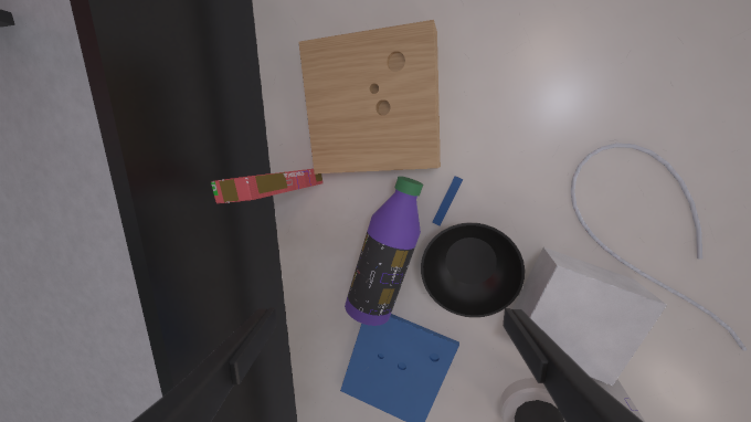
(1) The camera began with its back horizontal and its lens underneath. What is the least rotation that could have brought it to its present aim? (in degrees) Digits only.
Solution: 21
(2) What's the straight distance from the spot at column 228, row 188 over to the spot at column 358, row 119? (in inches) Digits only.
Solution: 5.9
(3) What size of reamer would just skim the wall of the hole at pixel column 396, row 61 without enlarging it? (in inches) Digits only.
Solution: 0.8
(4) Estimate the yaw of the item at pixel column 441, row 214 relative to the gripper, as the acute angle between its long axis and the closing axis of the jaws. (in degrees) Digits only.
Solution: 67
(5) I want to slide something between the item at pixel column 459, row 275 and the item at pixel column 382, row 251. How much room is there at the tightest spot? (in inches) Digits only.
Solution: 0.5
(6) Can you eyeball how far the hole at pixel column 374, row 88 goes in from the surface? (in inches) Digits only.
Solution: 0.4
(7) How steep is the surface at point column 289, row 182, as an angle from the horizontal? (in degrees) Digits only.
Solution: 90
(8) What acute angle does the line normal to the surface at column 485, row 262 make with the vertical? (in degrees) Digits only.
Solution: 0
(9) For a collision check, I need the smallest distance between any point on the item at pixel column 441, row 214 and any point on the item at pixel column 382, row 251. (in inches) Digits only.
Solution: 0.7
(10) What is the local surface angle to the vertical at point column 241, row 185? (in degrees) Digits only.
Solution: 89
